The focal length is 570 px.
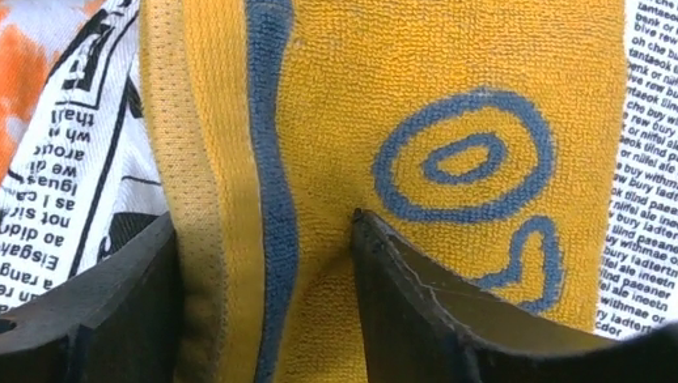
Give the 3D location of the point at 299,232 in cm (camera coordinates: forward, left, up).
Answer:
(13.8, 1.0, -1.0)

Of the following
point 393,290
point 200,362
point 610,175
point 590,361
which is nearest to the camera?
point 590,361

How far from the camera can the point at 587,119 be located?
0.156m

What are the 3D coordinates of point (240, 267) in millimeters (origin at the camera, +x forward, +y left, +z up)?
(127, 23, -17)

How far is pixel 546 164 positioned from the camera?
0.155 metres

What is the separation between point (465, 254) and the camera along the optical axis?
152 millimetres

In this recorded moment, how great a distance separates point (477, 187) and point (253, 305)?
0.213 feet

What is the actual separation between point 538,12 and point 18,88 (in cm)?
15.1

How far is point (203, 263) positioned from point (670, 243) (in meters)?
0.140

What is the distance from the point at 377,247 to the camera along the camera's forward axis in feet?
0.386

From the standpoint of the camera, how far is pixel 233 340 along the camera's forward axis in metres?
0.130

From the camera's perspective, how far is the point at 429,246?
15.0 centimetres

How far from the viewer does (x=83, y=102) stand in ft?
0.446

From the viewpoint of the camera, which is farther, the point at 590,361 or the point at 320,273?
the point at 320,273

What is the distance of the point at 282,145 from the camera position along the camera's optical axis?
134 mm

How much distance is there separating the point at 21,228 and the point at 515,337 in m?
0.121

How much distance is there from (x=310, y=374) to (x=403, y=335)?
6.0 cm

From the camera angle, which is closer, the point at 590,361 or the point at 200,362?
the point at 590,361

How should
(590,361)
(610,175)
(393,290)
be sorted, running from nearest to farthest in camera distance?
(590,361) → (393,290) → (610,175)

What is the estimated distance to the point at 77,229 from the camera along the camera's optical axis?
0.453 ft

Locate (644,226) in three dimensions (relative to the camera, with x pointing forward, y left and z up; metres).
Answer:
(0.181, -0.091, -0.010)
